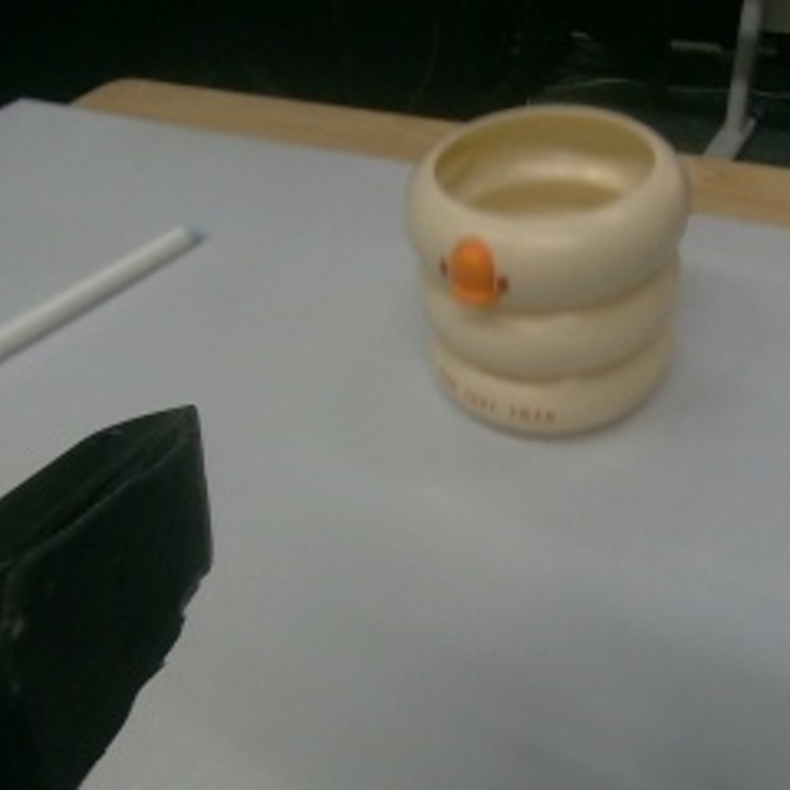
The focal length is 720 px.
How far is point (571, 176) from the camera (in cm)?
28.6
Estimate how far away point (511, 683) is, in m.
0.225
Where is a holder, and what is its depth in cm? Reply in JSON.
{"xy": [548, 274], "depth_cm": 22.7}
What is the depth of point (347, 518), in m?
0.274
